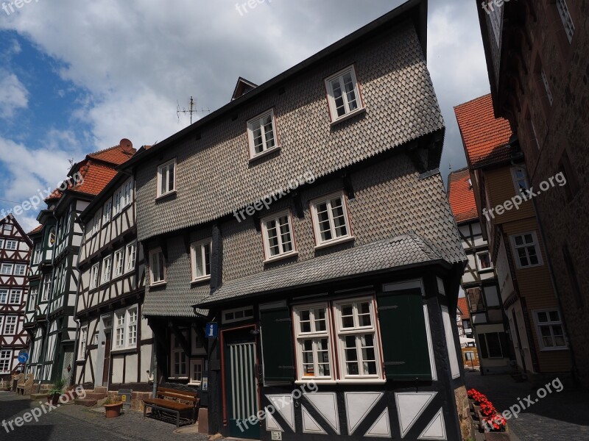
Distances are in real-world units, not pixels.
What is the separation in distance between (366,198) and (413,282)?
2694 mm

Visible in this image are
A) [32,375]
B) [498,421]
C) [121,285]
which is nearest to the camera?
[498,421]

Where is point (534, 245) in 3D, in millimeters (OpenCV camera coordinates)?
(10453, 1108, 17812)

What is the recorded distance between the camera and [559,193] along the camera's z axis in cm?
1268

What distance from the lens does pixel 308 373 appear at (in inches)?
370

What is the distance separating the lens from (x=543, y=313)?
56.7 ft

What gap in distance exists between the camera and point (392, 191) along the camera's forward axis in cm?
979

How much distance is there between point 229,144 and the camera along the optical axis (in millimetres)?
13594

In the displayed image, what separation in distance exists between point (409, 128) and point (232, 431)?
8.87m

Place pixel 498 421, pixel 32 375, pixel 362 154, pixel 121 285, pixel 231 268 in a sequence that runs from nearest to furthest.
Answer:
pixel 498 421
pixel 362 154
pixel 231 268
pixel 121 285
pixel 32 375

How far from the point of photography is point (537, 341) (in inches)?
675

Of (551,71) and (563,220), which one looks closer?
(551,71)

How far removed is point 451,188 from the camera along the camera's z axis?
3544 cm

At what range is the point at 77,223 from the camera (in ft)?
84.0

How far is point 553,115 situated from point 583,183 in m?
2.37

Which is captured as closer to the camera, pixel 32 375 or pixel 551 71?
pixel 551 71

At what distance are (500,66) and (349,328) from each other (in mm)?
11680

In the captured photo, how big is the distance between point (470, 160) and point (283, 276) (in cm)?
1399

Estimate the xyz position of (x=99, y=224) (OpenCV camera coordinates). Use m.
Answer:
(-10.67, 0.22, 22.30)

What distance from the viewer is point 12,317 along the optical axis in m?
43.7

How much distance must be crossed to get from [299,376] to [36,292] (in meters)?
32.4

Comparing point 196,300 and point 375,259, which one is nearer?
point 375,259

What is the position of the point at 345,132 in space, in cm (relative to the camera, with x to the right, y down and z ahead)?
(136, -233, 1082)
